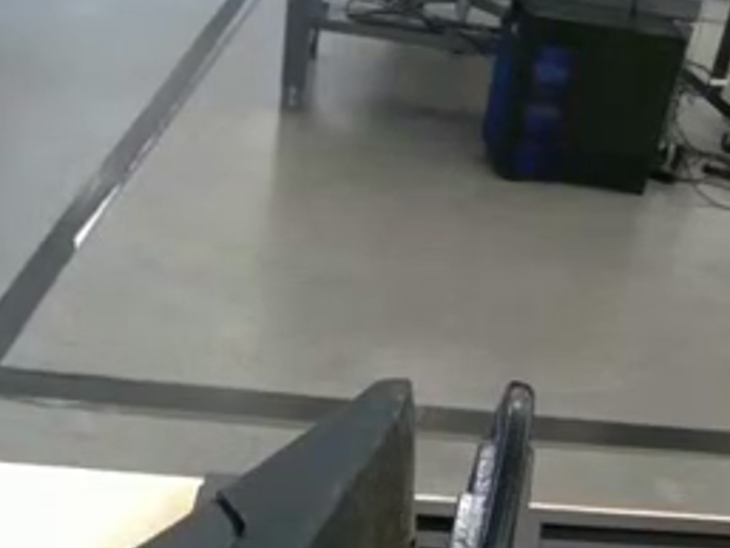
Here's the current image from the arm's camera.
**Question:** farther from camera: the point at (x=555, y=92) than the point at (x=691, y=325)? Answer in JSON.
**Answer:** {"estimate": true}

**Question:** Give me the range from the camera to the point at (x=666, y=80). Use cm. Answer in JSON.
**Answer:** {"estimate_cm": 193}

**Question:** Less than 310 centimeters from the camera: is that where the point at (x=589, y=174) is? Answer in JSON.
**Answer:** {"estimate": true}

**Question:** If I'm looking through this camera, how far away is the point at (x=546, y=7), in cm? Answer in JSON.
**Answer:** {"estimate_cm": 197}

